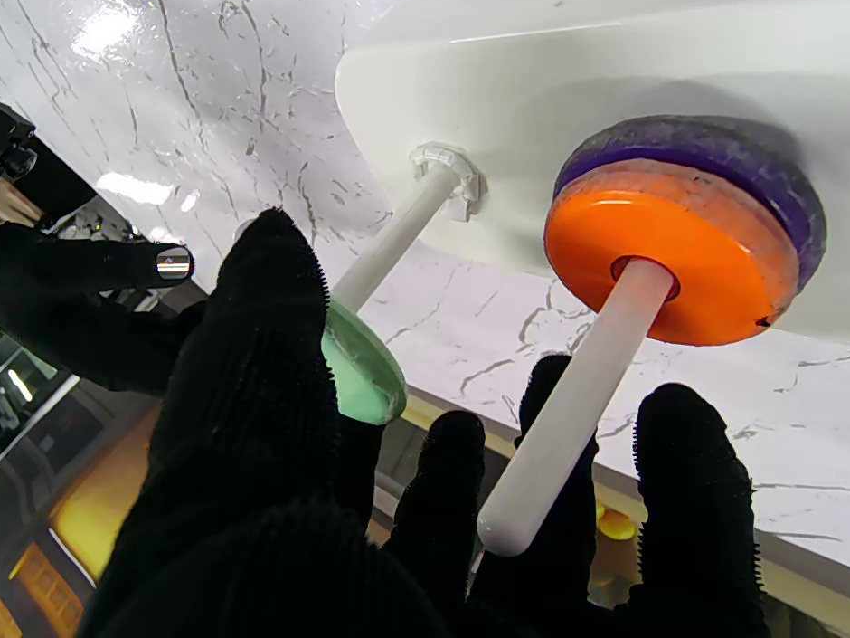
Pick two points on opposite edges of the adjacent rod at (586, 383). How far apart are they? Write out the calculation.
Real size: about 6.4 cm
Edge pixels: (491, 552), (655, 264)
Apparent size = sqrt((655 - 491)^2 + (552 - 264)^2) = 331 px
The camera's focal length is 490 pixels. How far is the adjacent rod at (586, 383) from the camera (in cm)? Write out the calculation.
Distance = focal length * real size / apparent size = 490 * 6.4 / 331 = 9.5 cm
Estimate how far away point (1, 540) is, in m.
0.97
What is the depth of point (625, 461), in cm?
34.8
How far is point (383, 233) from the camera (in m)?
0.15
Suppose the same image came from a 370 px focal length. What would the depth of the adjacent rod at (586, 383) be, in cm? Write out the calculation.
Distance = focal length * real size / apparent size = 370 * 6.4 / 331 = 7.2 cm
